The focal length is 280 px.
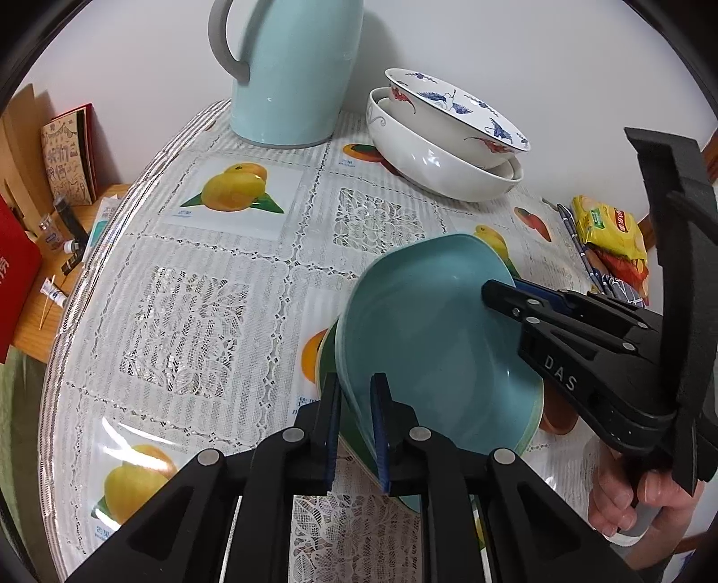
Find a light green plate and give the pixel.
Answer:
(326, 359)

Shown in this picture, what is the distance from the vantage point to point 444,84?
0.847 ft

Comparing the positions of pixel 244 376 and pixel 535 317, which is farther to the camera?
pixel 244 376

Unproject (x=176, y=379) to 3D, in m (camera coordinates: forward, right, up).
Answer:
(0.131, -0.102, -0.039)

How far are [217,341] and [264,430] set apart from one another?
5.8 cm

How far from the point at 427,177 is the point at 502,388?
192 mm

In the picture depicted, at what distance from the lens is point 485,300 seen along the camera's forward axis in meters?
0.165

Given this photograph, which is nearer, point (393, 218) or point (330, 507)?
point (330, 507)

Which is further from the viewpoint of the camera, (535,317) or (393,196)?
(393,196)

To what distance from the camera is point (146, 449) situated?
107 mm

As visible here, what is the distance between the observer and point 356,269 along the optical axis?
0.643ft

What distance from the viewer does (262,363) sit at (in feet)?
0.495

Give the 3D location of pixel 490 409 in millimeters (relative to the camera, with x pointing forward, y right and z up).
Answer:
(162, 91, -66)

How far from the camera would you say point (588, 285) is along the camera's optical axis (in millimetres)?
304

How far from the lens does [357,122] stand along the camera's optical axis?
1.021ft

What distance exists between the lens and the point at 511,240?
0.272 m

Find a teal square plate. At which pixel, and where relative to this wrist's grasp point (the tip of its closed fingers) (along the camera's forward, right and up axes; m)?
(431, 332), offset (0.028, 0.046, 0.023)

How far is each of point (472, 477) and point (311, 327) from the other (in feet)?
0.417

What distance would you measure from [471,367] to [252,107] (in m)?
0.298
